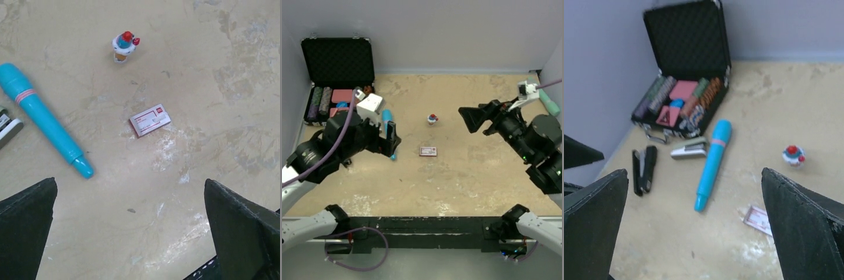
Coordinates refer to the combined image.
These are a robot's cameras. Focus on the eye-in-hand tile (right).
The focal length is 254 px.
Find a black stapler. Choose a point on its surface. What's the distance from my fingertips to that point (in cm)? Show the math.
Where the fingertips would meet: pixel (692, 188), depth ≈ 14.8 cm
Black stapler: pixel (643, 169), depth ≈ 70.5 cm
Forward = object depth - fingertip depth = 70.5 - 14.8 = 55.7 cm
Right of the fingertips ≈ -14.2 cm
Down from the fingertips ≈ 4.6 cm
Distance = sqrt(forward^2 + right^2 + down^2) = sqrt(55.7^2 + (-14.2)^2 + 4.6^2) = 57.7 cm
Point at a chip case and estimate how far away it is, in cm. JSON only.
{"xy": [688, 65], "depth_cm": 81.9}
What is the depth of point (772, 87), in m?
0.681
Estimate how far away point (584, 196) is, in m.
0.098
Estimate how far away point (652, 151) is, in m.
0.733
